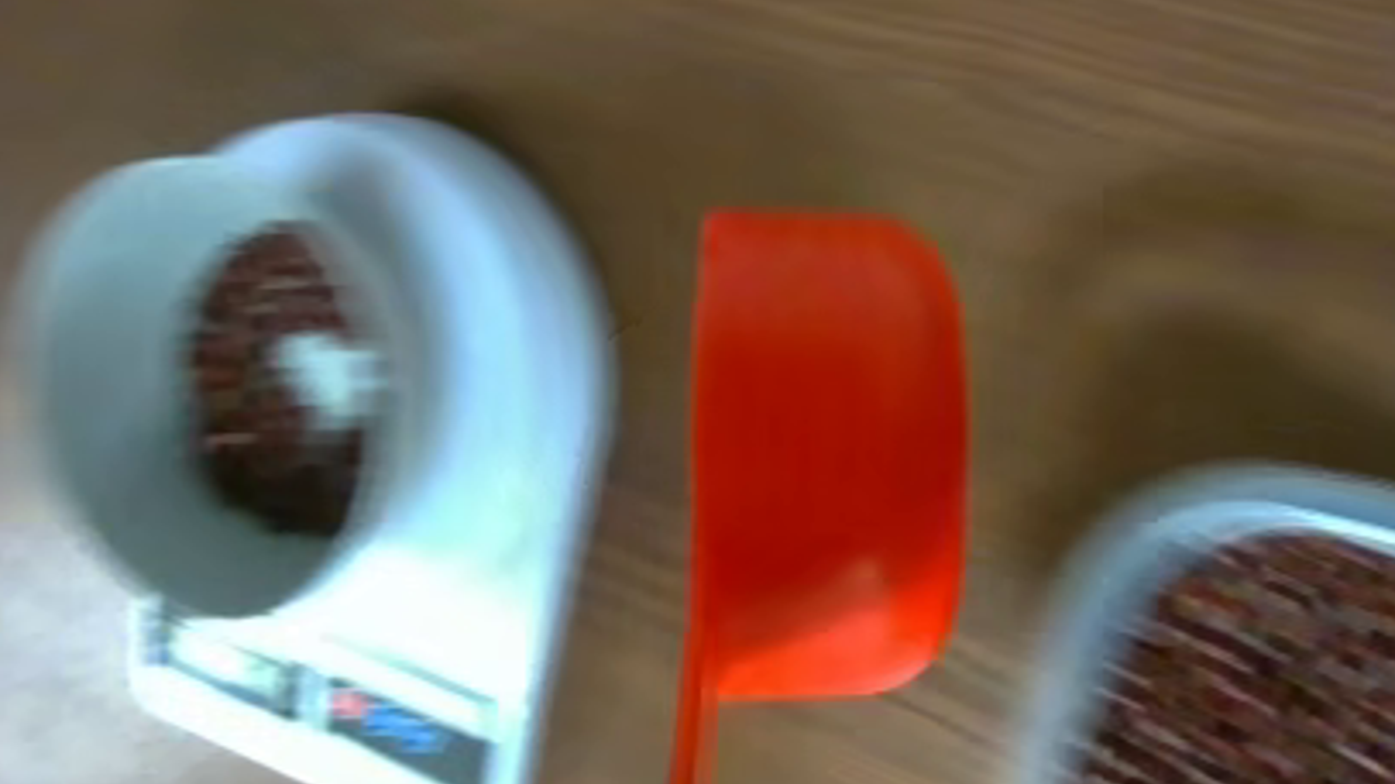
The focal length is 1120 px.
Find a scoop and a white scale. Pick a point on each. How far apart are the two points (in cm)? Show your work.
Scoop: at (829, 324), depth: about 11.4 cm
White scale: at (379, 689), depth: about 36.3 cm
Offset across the image: about 14.6 cm
Depth offset = 36.3 - 11.4 = 24.9 cm
Straight-line distance = sqrt(offset across the image^2 + depth offset^2) = sqrt(14.6^2 + 24.9^2) = 28.9 cm
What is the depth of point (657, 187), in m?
0.325
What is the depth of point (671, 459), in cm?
33.7
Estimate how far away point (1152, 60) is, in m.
0.277
